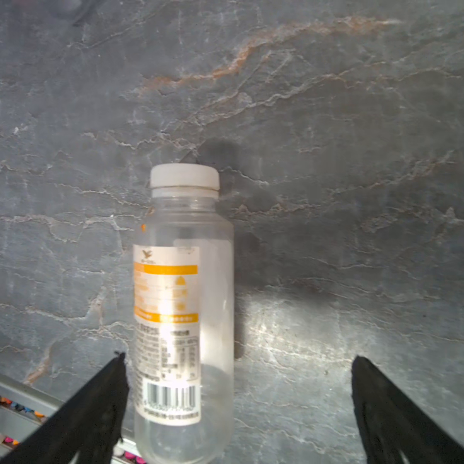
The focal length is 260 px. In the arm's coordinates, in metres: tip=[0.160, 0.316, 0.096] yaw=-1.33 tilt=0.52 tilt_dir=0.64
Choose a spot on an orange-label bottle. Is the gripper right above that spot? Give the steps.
Orange-label bottle: pixel (185, 301)
Going straight down, the gripper lands at: (264, 303)
Gap right in the picture ≈ -0.034 m
Gap up in the picture ≈ 0.014 m
Picture right, in the arm's axes = (cos(yaw), sin(yaw)) = (cos(-1.33), sin(-1.33)) = (0.238, -0.971)
Picture up, in the arm's axes = (-sin(yaw), cos(yaw)) = (0.971, 0.238)
Move = gap right × picture right + gap up × picture up = -0.034 × (0.238, -0.971) + 0.014 × (0.971, 0.238) = (0.006, 0.036) m
New position = tip + move = (0.160, 0.316) + (0.006, 0.036) = (0.166, 0.352) m
Distance to move = √(0.006² + 0.036²) = 0.036 m
Lined up (within 0.02 m)? 0.036 ≥ 0.02, so no
